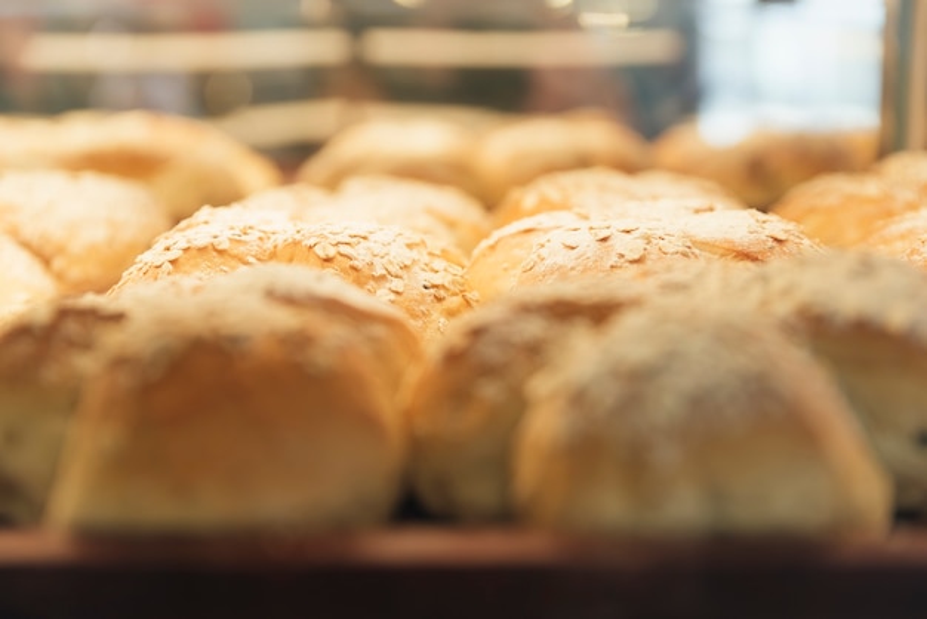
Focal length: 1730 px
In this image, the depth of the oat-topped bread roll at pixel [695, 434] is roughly 0.42 meters.
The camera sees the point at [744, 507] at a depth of 0.42 meters.
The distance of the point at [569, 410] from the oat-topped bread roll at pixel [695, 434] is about 0.03 meters.
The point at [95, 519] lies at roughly 0.43 meters from the camera.
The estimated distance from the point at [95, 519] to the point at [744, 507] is 0.16 meters.
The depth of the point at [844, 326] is 0.46 meters.
